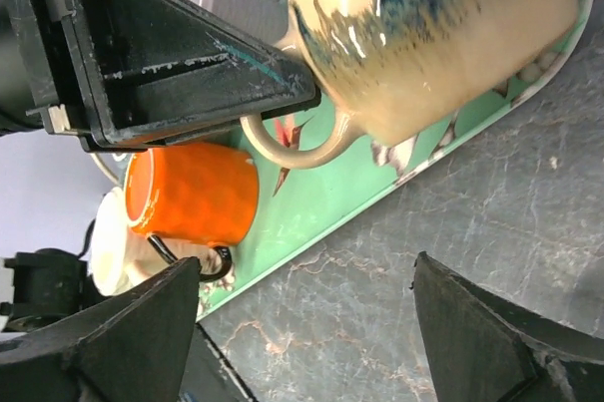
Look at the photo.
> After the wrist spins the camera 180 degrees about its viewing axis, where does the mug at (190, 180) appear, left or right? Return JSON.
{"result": "right"}
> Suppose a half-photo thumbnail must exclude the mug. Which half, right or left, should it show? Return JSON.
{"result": "right"}
